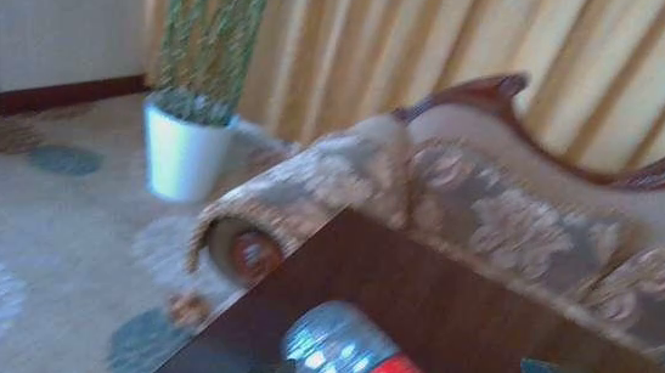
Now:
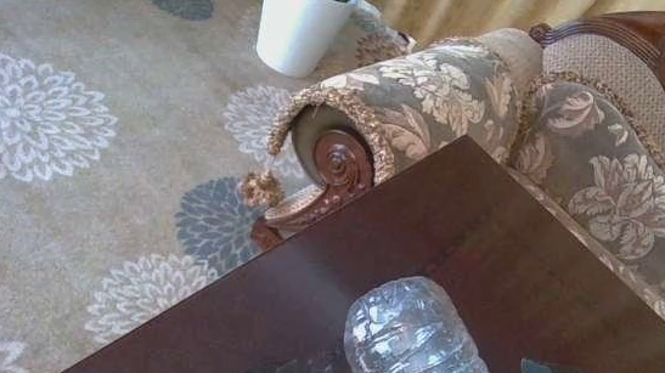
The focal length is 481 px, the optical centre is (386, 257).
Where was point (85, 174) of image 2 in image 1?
[2, 344]
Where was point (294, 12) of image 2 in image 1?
[180, 146]
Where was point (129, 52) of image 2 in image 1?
[23, 219]
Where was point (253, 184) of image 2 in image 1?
[178, 305]
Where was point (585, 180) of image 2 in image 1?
[475, 222]
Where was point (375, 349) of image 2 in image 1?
[310, 363]
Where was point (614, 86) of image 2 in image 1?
[473, 141]
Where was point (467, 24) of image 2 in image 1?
[339, 120]
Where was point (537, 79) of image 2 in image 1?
[409, 151]
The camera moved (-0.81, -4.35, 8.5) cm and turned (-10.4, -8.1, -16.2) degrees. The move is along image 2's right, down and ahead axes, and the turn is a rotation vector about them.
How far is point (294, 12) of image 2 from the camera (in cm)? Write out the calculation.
Same point in image 1: (180, 146)
Lens distortion: small
Corrected for the turn = (180, 146) rotated by (10.4, 8.1, 16.2) degrees = (296, 11)
Disparity in x = 296 - 294 = 2 px, too small to triangulate
Depth by eye ≈ 160.1 cm
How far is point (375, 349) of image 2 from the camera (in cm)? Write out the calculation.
Same point in image 1: (310, 363)
Lens distortion: small
Corrected for the turn = (310, 363) rotated by (10.4, 8.1, 16.2) degrees = (365, 259)
Disparity in y = 259 - 349 = -90 px
Pixels from centre = 259 - 257 = 2 px
Depth = (focal length × move down - pixels from centre × move ahead) / disparity = (481 × (-4.35) - 2 × 8.5) / (-90) = (-2092.35 - 17) / (-90) = -2109.35 / (-90) = 23.4 cm
